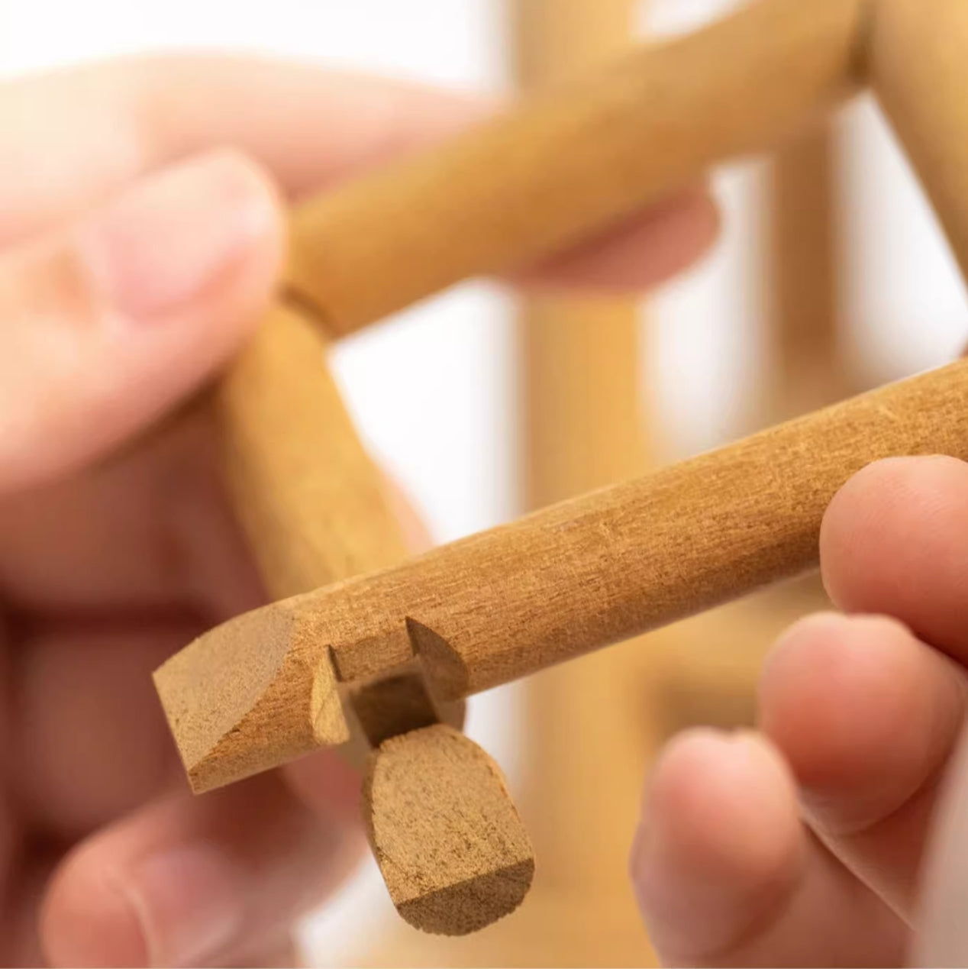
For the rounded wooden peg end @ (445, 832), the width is 1 cm.
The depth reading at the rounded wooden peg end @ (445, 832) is 14 cm.
